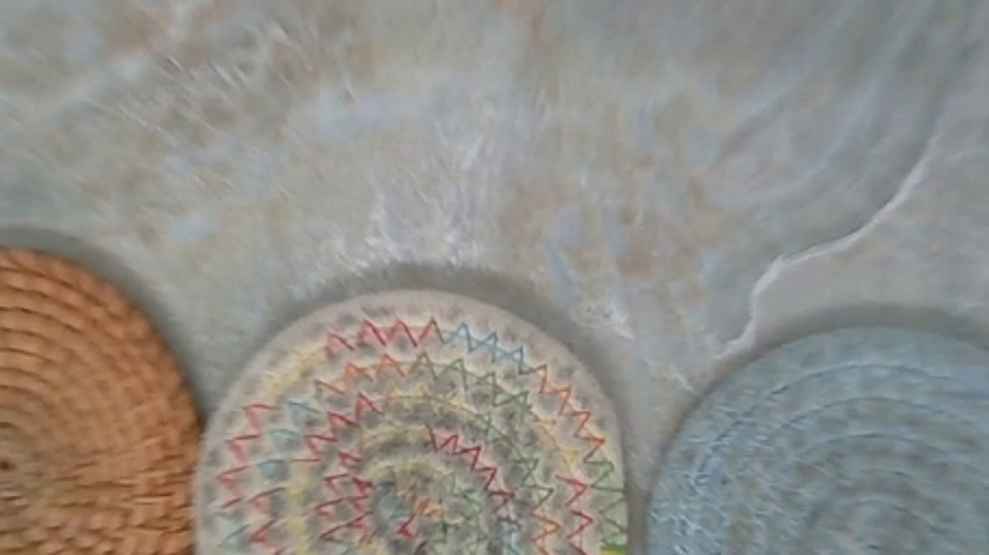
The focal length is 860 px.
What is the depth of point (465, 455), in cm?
20.2
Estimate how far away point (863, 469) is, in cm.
19.3
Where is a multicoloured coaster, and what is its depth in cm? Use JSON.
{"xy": [419, 508], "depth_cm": 20.3}
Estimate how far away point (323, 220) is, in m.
0.21
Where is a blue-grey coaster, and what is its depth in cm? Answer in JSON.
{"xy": [887, 536], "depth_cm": 19.2}
